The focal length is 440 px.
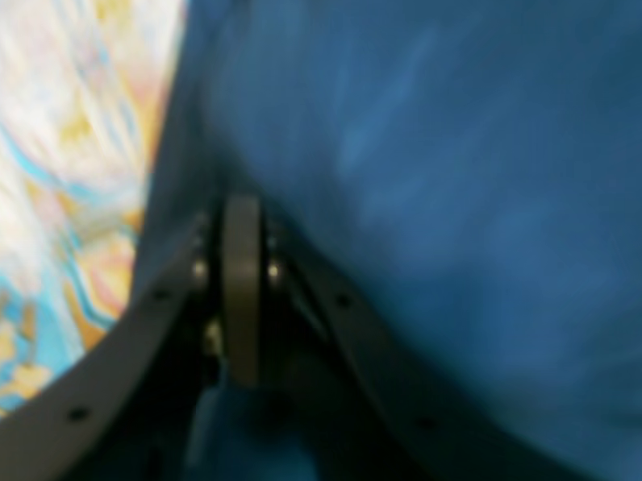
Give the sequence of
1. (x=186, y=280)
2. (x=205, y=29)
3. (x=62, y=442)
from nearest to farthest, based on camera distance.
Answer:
1. (x=62, y=442)
2. (x=186, y=280)
3. (x=205, y=29)

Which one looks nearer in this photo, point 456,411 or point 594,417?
point 456,411

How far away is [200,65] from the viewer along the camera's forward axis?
0.473ft

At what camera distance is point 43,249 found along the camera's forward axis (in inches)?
6.01

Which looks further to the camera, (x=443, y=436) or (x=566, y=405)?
(x=566, y=405)

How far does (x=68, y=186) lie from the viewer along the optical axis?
15.2 cm

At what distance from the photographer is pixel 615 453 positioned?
0.147m

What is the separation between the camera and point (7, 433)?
4.7 centimetres

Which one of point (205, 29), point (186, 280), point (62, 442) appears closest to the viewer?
point (62, 442)

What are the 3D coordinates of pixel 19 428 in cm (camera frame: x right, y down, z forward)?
(-3.7, 2.3, 4.8)

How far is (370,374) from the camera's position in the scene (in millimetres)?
65

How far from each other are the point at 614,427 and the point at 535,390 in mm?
26

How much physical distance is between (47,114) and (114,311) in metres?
0.077

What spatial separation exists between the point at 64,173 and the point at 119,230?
30 millimetres

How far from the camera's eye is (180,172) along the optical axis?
14.7cm

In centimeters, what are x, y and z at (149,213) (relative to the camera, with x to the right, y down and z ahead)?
(-6.2, -1.0, 15.2)

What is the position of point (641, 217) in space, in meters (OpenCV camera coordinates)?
(0.092, -0.006, 0.146)

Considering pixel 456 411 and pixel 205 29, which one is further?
pixel 205 29

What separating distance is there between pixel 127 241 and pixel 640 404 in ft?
0.571

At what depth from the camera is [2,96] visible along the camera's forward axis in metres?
0.150

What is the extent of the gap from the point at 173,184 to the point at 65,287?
0.058 meters

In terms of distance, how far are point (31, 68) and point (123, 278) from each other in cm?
8.5

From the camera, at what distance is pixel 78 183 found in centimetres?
15.2
